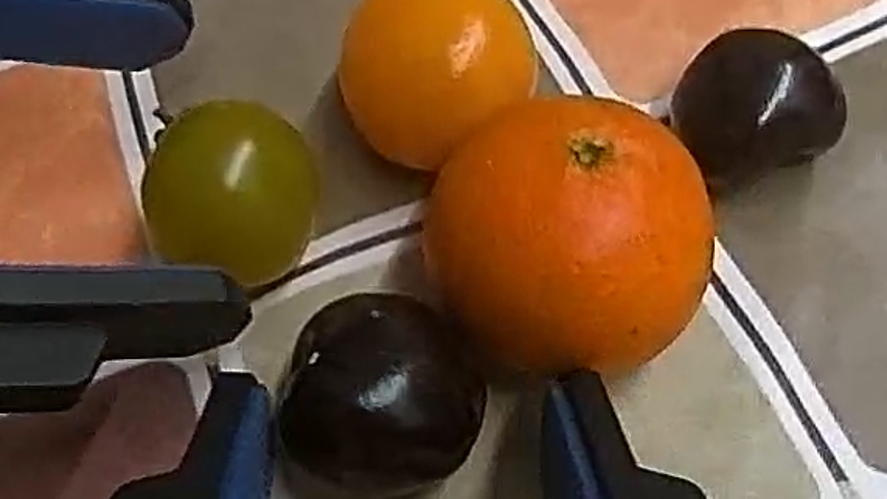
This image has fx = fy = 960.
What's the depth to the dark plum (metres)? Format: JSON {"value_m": 0.111}
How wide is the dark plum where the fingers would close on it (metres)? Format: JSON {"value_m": 0.025}
